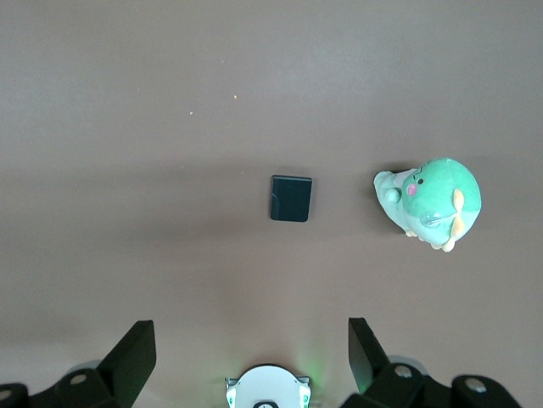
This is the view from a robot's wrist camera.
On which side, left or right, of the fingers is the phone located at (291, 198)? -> right
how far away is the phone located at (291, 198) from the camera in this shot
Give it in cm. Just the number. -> 60.5
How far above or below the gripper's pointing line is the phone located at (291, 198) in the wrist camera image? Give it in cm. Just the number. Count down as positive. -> -2.1
